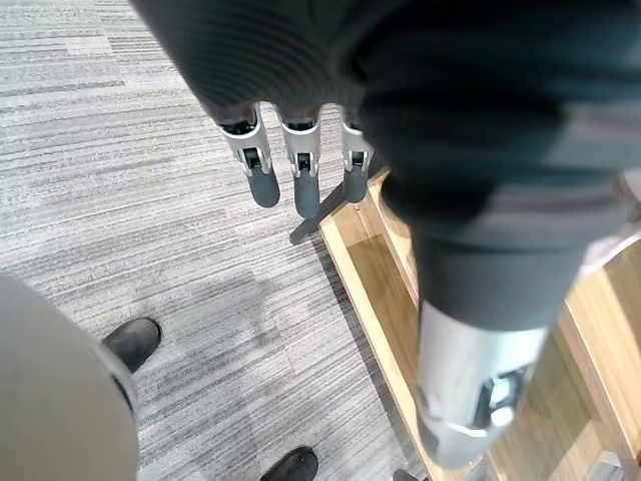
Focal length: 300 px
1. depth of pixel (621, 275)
Around 26.8cm.
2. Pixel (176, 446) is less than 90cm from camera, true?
yes
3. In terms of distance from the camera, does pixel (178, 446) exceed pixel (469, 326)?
yes
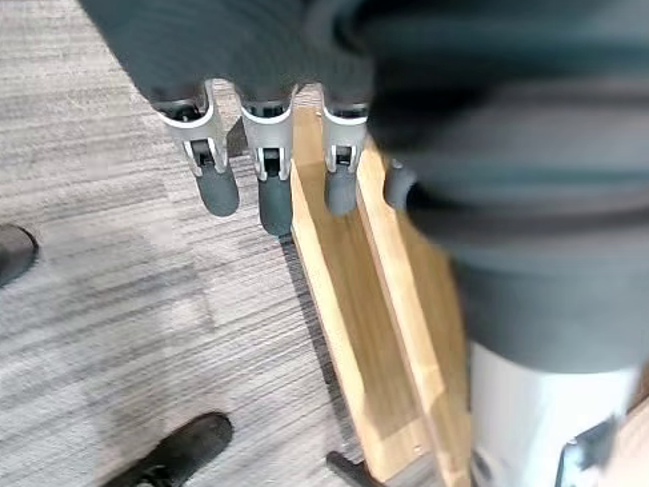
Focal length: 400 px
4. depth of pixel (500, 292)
Around 5.5cm.
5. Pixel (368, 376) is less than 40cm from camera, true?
no
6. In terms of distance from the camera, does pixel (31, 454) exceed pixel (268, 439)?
no
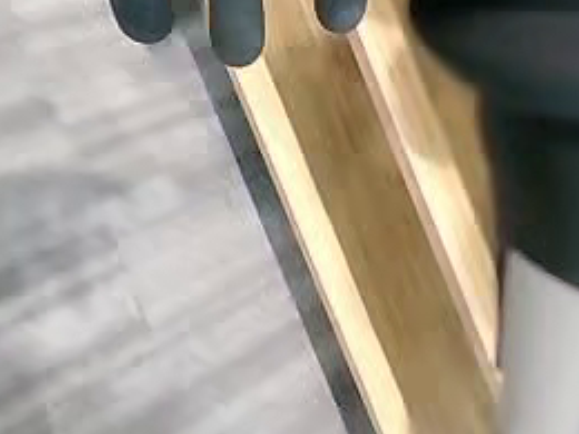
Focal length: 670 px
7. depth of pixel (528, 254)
Around 6.5cm.
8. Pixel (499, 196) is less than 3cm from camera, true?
no
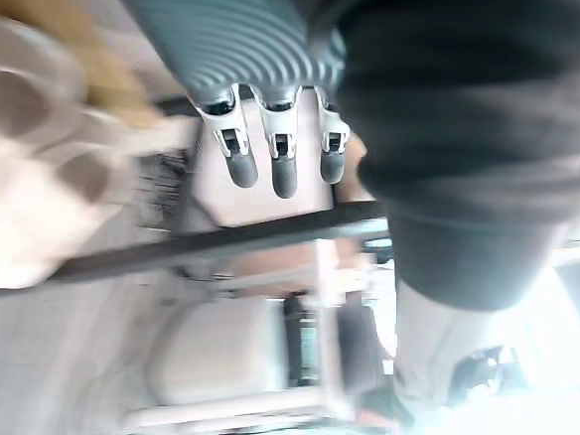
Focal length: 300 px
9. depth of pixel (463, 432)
Around 22.1cm.
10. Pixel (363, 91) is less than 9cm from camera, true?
yes
